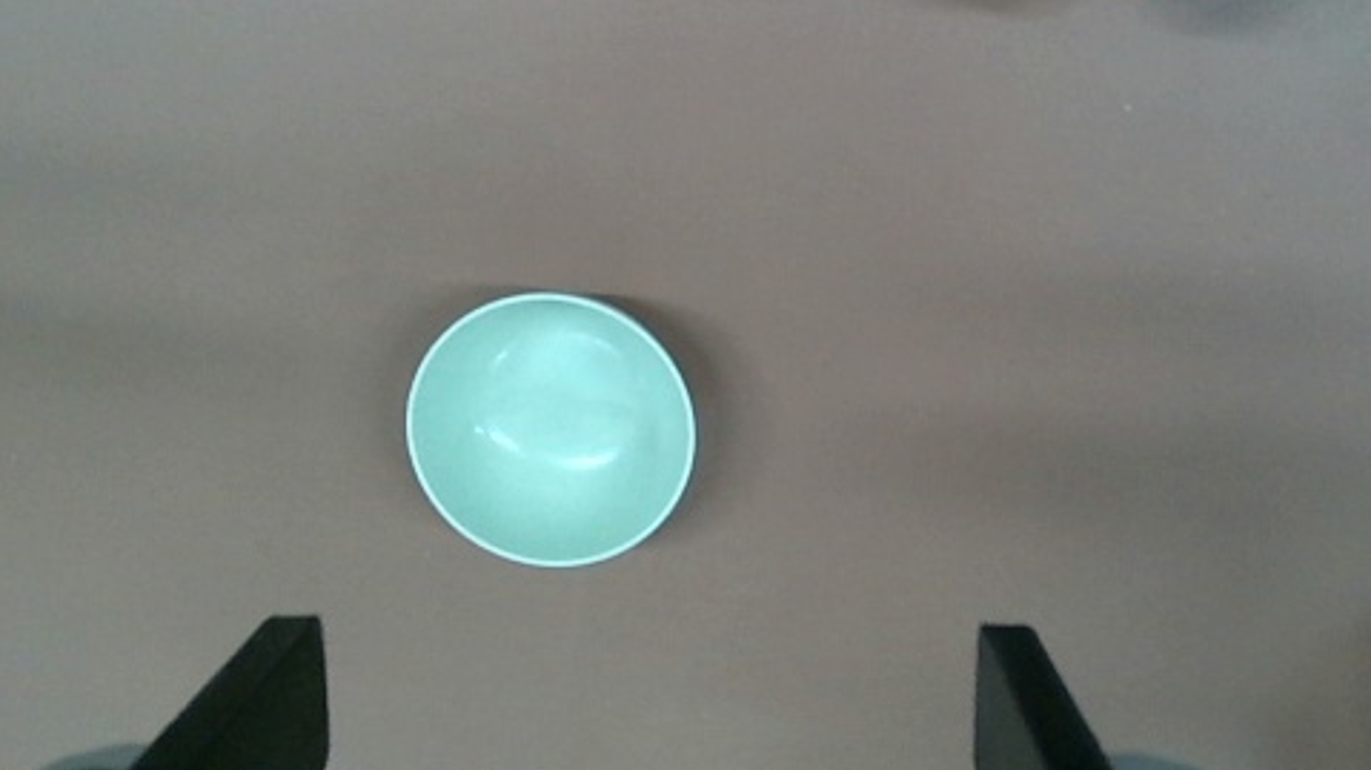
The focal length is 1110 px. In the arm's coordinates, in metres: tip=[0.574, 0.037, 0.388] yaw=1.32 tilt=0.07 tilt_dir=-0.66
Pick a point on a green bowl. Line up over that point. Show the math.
Green bowl: pixel (550, 413)
Where the gripper would land: (725, 224)
Error right in the picture ≈ -0.091 m
Error up in the picture ≈ -0.096 m
Picture right, in the arm's axes = (cos(yaw), sin(yaw)) = (cos(1.32), sin(1.32)) = (0.248, 0.969)
Picture up, in the arm's axes = (-sin(yaw), cos(yaw)) = (-0.969, 0.248)
Move = error right × picture right + error up × picture up = -0.091 × (0.248, 0.969) + (-0.096) × (-0.969, 0.248) = (0.070, -0.112) m
Target = tip + move = (0.574, 0.037) + (0.070, -0.112) = (0.644, -0.075) m
Distance to move = √(0.070² + (-0.112)²) = 0.132 m
Lined up before moving (within 0.02 m)? 0.132 ≥ 0.02, so no
